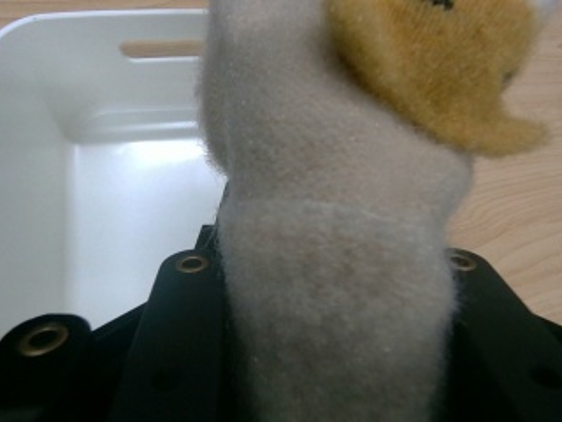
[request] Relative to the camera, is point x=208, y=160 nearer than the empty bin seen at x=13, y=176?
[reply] Nope.
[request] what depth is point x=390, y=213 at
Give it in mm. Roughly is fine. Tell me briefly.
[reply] The distance between the lens and point x=390, y=213 is 66 millimetres.
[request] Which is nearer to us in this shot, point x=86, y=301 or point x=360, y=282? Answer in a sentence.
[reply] Between point x=360, y=282 and point x=86, y=301, the nearer to the camera turns out to be point x=360, y=282.
